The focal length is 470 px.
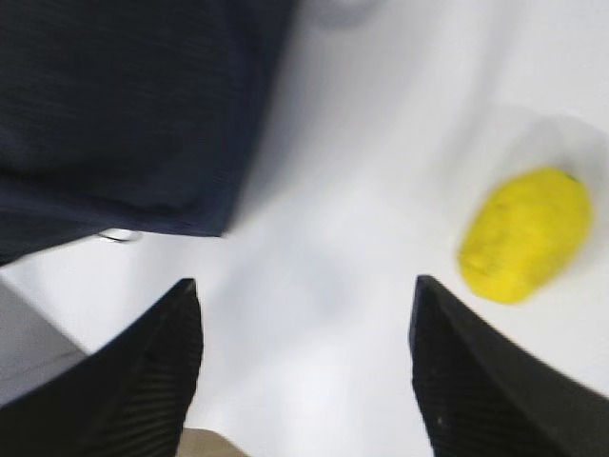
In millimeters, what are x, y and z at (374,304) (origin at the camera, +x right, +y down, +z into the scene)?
(46, 63, 315)

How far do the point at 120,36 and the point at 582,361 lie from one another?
0.262m

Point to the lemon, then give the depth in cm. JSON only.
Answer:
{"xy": [524, 233], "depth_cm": 21.2}

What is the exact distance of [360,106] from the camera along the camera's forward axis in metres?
0.306

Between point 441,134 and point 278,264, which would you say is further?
point 278,264

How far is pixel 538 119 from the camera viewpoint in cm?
23.1

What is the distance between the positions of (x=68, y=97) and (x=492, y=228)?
20.2 centimetres

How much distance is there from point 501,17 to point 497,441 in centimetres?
22.4

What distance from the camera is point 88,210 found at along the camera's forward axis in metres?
0.233

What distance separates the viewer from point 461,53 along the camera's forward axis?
0.837 feet

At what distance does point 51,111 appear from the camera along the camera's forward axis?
0.201 metres

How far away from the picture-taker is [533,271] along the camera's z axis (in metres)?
0.212

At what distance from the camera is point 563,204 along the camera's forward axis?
205mm

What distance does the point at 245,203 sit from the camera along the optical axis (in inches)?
15.91

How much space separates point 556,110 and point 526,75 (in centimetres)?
2.3

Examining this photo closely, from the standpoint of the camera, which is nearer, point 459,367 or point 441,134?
point 459,367

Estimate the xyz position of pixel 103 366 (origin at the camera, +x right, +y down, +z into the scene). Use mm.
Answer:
(-35, 26, 80)
